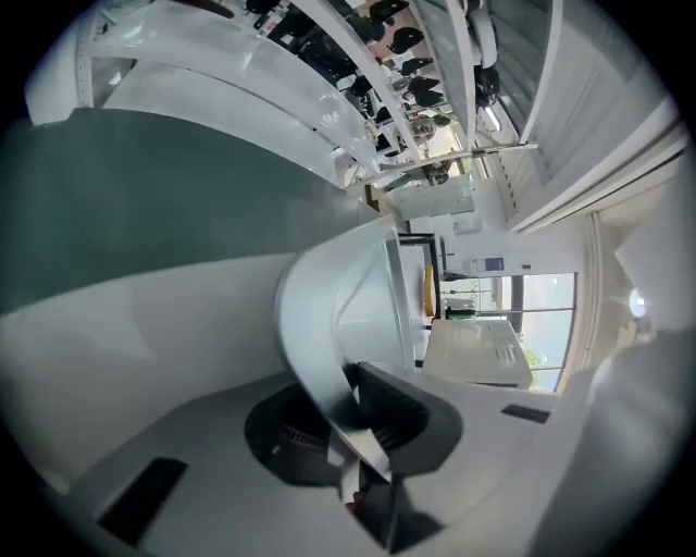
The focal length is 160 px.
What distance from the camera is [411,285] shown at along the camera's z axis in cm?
37.6

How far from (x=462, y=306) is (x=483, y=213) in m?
2.258

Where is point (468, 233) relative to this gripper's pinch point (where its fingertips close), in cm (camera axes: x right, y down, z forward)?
(285.7, -121.6, 313.7)

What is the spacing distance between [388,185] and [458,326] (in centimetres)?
356.9

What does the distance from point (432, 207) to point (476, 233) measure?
1.219 metres

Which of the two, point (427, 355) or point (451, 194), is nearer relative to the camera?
point (427, 355)

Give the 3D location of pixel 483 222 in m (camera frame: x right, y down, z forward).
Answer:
(3.179, -1.399, 3.022)

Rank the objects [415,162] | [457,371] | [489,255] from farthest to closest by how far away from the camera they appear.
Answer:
[489,255] → [415,162] → [457,371]

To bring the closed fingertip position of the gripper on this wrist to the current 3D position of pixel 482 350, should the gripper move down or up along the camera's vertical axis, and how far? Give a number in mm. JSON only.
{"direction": "down", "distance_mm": 117}

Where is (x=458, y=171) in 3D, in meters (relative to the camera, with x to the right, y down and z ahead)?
(2.761, -2.739, 3.107)

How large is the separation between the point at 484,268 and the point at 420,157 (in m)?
3.476

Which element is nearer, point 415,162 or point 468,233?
point 415,162

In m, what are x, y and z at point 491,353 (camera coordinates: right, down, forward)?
(0.356, 0.172, 0.308)

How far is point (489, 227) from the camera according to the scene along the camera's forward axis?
9.729 feet

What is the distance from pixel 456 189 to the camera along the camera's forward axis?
10.060 ft

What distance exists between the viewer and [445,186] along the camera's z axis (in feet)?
10.377

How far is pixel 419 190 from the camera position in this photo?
137.11 inches

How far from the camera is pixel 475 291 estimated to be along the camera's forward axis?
133.29 inches

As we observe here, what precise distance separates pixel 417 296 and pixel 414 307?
0.039 m

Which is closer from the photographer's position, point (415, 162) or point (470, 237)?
point (415, 162)

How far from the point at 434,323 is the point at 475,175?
15.505 feet

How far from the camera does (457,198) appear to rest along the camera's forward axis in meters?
3.104

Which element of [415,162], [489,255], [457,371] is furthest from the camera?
[489,255]

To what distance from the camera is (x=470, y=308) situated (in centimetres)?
341.3

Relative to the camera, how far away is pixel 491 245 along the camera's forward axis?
9.906 ft

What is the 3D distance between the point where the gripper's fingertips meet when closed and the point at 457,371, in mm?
337
